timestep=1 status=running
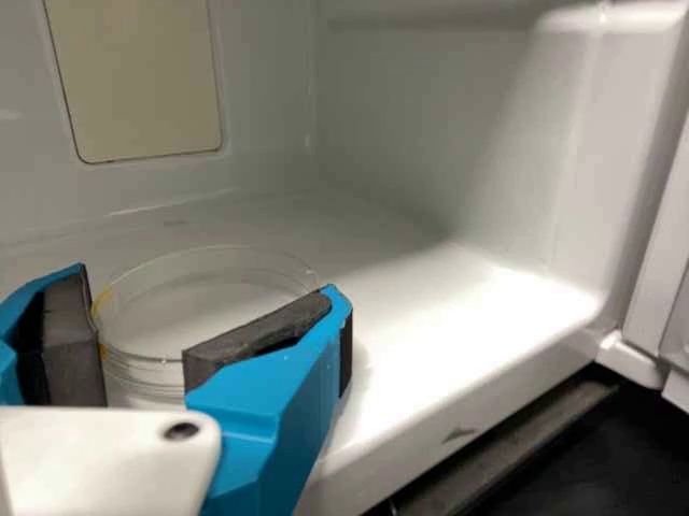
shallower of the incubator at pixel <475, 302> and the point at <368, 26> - the incubator at pixel <475, 302>
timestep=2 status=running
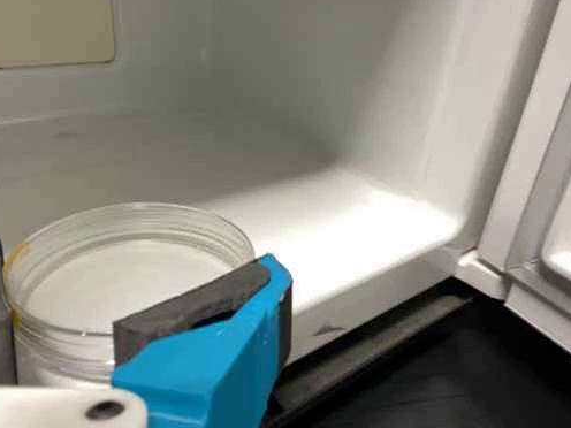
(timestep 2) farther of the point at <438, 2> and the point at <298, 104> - the point at <298, 104>
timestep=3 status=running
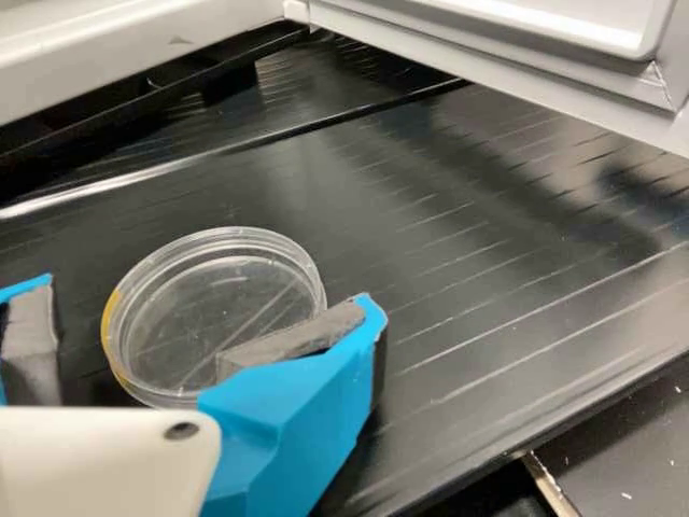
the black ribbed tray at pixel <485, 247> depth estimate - 233 mm
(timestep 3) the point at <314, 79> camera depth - 380 mm
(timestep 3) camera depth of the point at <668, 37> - 206 mm
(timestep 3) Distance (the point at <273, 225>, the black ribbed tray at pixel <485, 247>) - 108 mm
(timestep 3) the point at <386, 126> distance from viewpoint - 322 mm
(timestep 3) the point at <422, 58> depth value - 320 mm
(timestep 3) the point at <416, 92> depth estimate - 351 mm
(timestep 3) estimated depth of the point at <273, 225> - 256 mm
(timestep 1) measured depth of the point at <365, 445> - 140 mm
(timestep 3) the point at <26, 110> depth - 296 mm
